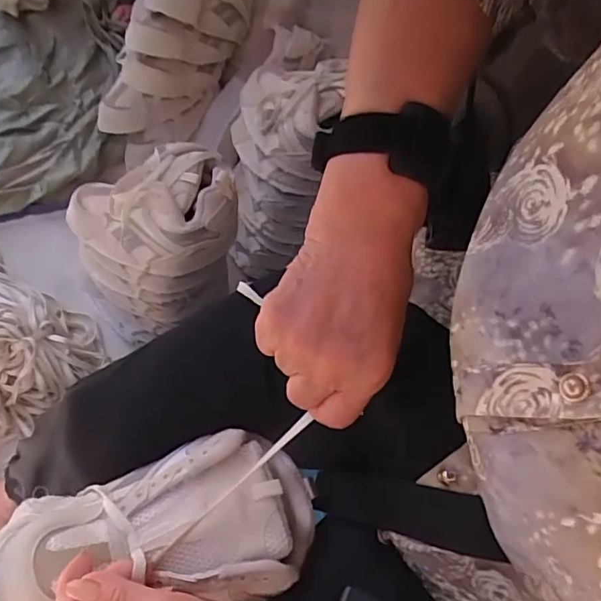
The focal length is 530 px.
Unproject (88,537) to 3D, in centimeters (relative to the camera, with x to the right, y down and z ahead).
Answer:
(-14.2, 15.9, 33.3)

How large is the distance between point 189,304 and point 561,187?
0.476m

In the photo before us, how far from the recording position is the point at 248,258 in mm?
828

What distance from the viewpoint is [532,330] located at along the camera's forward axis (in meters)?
0.216

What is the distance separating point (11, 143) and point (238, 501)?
0.830m

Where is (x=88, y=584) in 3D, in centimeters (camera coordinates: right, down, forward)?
(-11.8, 15.8, 27.4)

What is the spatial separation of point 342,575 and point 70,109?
3.050ft

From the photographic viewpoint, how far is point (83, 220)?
613 millimetres

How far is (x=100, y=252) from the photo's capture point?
0.600 m

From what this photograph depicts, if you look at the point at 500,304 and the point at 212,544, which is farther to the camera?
the point at 212,544

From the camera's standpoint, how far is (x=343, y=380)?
27.0 centimetres

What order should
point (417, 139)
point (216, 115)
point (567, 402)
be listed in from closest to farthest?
point (567, 402) → point (417, 139) → point (216, 115)

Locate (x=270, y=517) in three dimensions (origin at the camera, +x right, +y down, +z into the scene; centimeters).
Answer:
(-2.0, 14.6, 34.5)

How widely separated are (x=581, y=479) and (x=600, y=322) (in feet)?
0.184

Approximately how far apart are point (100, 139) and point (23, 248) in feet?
0.824

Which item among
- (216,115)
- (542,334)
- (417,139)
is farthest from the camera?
(216,115)

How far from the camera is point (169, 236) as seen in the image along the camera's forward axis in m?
0.531

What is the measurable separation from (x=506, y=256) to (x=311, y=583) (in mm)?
311

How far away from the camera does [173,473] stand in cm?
35.6

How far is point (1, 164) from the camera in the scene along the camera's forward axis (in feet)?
2.909

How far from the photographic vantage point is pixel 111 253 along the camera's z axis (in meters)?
0.588

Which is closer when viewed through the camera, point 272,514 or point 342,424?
point 342,424
